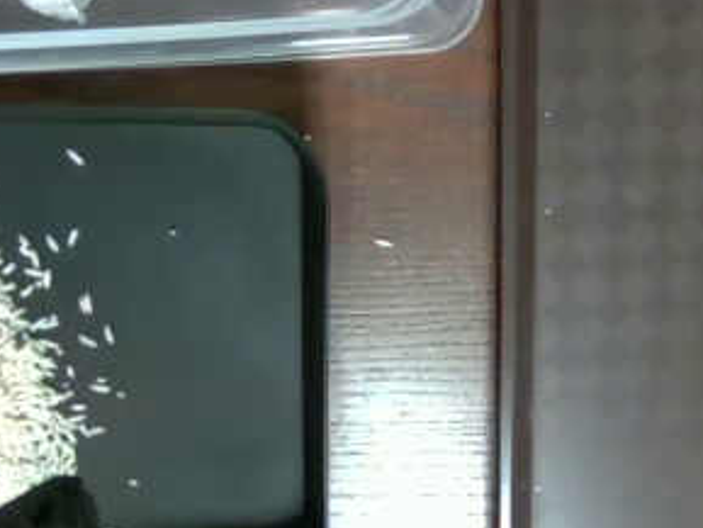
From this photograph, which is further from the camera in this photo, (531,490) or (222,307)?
(531,490)

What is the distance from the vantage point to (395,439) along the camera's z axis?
294mm

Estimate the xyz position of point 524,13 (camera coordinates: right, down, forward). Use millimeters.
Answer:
(57, -82, 251)

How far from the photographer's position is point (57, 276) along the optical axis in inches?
10.76

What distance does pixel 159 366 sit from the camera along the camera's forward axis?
28.3cm

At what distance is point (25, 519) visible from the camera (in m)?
0.089

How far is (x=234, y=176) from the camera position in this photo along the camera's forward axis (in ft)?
0.868

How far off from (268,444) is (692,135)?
0.185 metres

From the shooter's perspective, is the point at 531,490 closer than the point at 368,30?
No

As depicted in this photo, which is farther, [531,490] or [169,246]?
[531,490]

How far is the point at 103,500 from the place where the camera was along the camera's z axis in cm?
29.6

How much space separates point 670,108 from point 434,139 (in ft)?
0.269

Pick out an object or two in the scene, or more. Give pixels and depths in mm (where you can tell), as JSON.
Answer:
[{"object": "black tray", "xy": [212, 332], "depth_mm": 279}, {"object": "clear tub", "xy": [383, 27]}]

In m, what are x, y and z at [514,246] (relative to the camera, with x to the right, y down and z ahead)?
(0.057, -0.006, 0.272)

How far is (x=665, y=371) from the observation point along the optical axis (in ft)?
0.939

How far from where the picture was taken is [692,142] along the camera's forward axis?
0.862 ft

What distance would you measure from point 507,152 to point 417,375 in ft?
0.285
